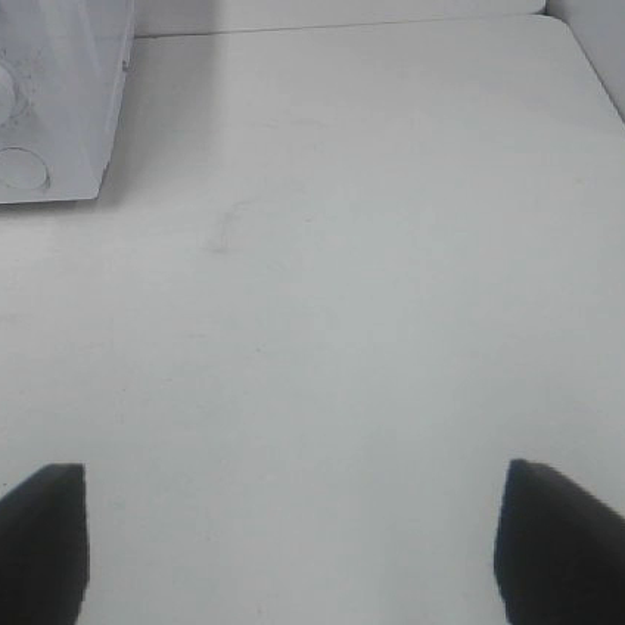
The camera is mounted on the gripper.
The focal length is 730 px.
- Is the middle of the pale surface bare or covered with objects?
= Bare
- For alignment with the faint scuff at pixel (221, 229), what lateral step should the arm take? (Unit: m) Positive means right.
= -0.040
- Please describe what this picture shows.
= The picture shows a pale, largely empty surface with low raised edges, part of a grey object at the upper left, and two dark gripper fingers at the lower corners.
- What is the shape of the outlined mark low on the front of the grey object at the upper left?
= The outlined mark is round.
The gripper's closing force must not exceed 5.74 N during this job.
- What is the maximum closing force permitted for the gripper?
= The maximum permitted closing force is 5.74 N.
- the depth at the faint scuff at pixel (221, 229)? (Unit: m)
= 0.524
